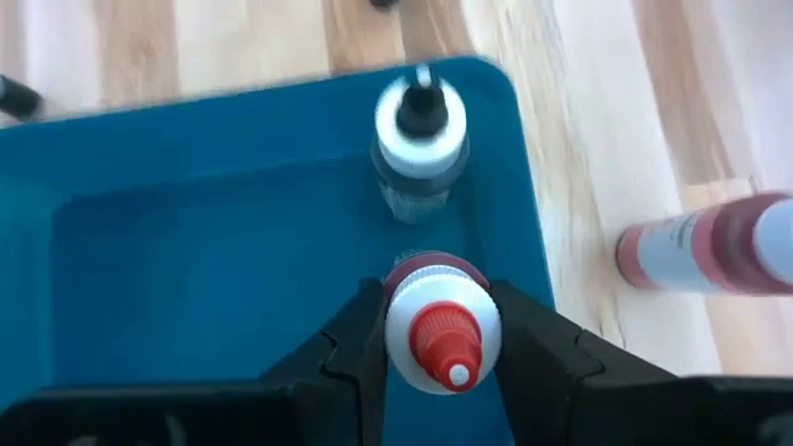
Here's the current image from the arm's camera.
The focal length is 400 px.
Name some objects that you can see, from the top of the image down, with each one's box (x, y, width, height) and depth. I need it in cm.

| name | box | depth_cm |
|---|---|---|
| blue tray | [0, 58, 553, 387] | 21.5 |
| bottle with black cap | [372, 66, 98, 158] | 11.7 |
| black plastic part | [396, 73, 53, 66] | 11.1 |
| black plastic part | [0, 76, 42, 45] | 21.9 |
| black plastic part | [370, 136, 100, 61] | 13.5 |
| red bottle with white cap | [617, 193, 176, 102] | 12.8 |
| red bottle with white cap | [385, 251, 116, 144] | 8.1 |

